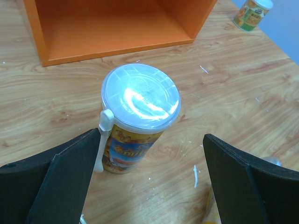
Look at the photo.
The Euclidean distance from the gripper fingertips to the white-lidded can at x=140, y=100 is 0.03 meters.
